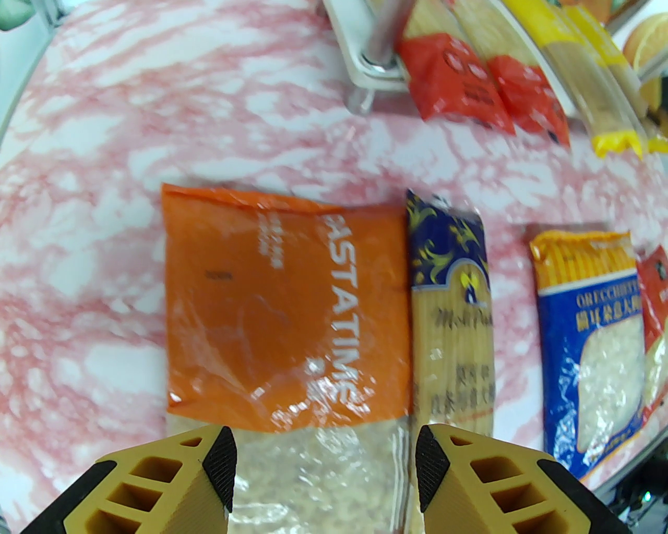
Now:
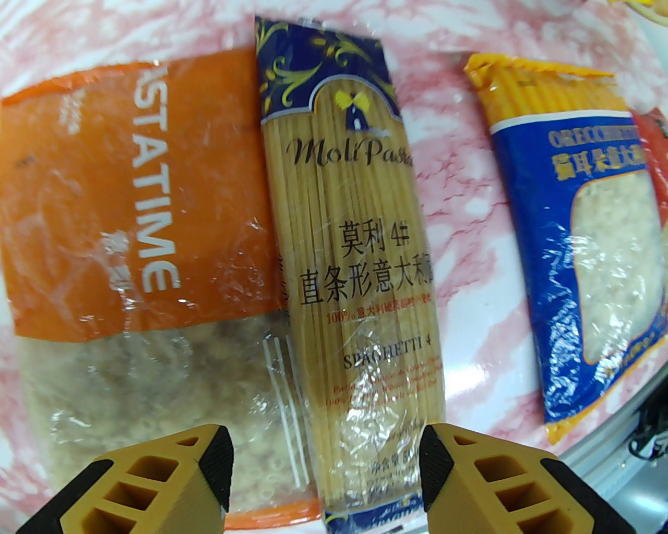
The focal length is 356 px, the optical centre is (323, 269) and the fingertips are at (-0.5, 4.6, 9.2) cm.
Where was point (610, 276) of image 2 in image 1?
[602, 392]
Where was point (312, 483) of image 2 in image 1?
[401, 527]
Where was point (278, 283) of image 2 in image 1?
[409, 398]
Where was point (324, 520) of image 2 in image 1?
out of view
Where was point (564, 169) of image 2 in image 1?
[582, 323]
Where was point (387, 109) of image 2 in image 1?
[485, 284]
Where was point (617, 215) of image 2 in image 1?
[613, 350]
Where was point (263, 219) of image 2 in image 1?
[406, 357]
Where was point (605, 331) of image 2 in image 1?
[593, 430]
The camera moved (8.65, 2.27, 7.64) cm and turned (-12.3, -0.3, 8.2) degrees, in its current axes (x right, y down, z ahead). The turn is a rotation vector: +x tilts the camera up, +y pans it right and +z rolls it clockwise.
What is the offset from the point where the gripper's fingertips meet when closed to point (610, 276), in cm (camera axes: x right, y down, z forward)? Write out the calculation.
In image 1: (602, 392)
Lens distortion: small
Without the rotation = (602, 392) rotated by (12.3, 0.3, -8.2) degrees = (603, 273)
Disparity in x = 603 - 610 = -7 px, too small to triangulate
Estimated depth ≈ 17.8 cm
Right of the camera ≈ 19.7 cm
Down from the camera ≈ 0.5 cm
Offset = (right, down, depth) - fingertips = (19.7, 0.5, 17.8) - (-0.5, 4.6, 9.2) = (20.2, -4.1, 8.6) cm
Between the fingers? no
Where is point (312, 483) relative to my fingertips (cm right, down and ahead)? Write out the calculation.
In image 1: (401, 527)
Lens distortion: too large to triangulate
Estimated depth ≈ 15.8 cm
Right of the camera ≈ -0.6 cm
Down from the camera ≈ 11.1 cm
Offset = (right, down, depth) - fingertips = (-0.6, 11.1, 15.8) - (-0.5, 4.6, 9.2) = (-0.1, 6.5, 6.6) cm
Between the fingers? no
